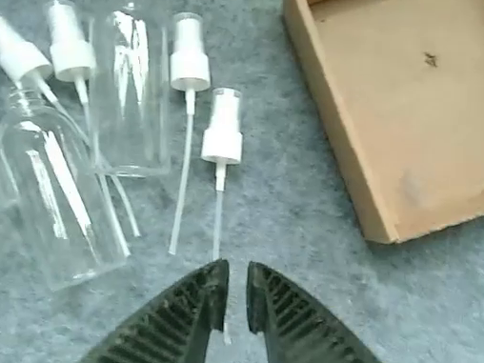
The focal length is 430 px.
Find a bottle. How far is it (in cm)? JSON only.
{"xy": [73, 233], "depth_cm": 25.1}
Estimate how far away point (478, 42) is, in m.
0.278
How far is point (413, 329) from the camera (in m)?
0.263
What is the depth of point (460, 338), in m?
0.265
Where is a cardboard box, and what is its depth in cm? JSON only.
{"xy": [429, 60], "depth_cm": 27.4}
